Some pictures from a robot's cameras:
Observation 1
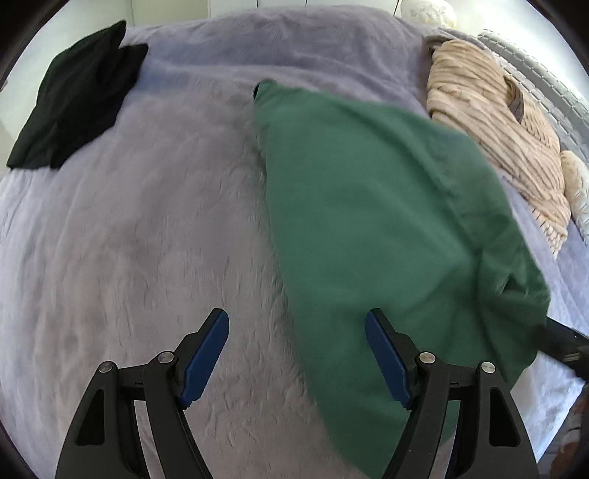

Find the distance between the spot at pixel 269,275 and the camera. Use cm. 20.4cm or so.
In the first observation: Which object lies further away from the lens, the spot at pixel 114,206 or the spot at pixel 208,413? Probably the spot at pixel 114,206.
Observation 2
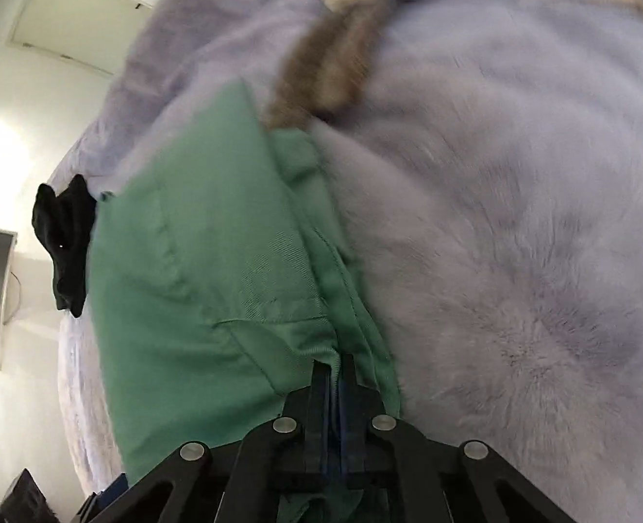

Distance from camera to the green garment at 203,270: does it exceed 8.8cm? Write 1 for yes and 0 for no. 1
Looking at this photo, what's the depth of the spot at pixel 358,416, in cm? The camera is 7.7cm from the spot at pixel 358,416.
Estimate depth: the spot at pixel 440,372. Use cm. Estimated at 9.4cm.
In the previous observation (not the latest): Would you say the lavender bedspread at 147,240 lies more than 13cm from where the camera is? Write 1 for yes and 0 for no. 1
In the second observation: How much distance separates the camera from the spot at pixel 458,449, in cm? Roughly 6.0cm.
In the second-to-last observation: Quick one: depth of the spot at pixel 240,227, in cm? About 21.3cm.
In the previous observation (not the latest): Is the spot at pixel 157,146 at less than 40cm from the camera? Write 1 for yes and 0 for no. 1
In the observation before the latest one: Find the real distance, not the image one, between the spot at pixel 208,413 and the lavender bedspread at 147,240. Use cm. Straight line: 16.9cm.
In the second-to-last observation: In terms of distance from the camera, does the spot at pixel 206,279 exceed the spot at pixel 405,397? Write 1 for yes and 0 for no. 1
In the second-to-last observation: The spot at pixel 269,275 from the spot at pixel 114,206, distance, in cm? roughly 18.7cm
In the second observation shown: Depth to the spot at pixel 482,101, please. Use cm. 10.5cm or so.
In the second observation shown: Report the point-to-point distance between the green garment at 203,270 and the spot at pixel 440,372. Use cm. I'd say 11.2cm.
